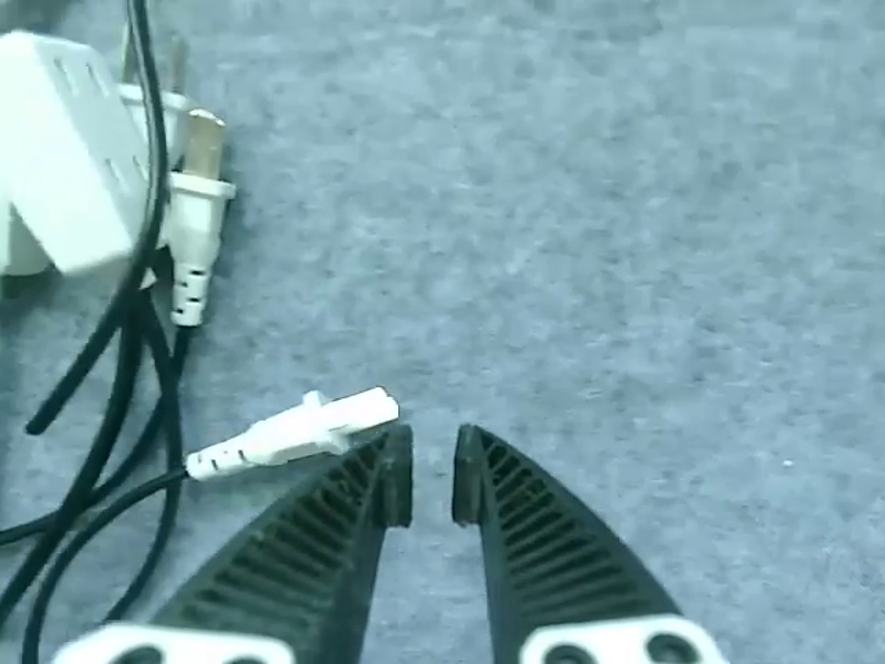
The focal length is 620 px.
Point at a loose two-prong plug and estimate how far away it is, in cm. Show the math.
Position in the image: (297, 429)
Edge pixels: (214, 444), (396, 409)
Span in pixels = √((396 - 214)² + (444 - 409)²) = 185 px
Physical span ≈ 5.2 cm
Depth = focal length · physical span / span in pixels = 620 · 5.2 / 185 = 17.4 cm
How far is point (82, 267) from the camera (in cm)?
14.4
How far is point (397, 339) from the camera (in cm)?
17.2
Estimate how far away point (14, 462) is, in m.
0.177
